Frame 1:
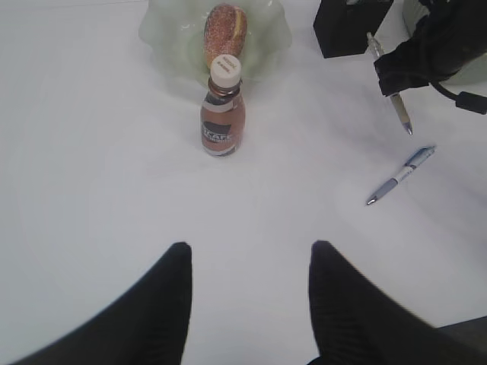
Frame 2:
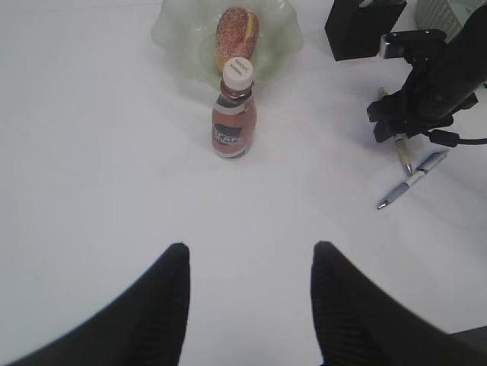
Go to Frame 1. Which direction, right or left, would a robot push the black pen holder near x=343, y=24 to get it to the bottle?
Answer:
left
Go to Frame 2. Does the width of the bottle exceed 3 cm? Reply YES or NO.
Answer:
YES
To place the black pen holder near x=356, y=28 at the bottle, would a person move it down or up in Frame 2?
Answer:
down
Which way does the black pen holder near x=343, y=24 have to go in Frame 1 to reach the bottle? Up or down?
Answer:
down
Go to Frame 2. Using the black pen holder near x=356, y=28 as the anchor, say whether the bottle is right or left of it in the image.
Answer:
left
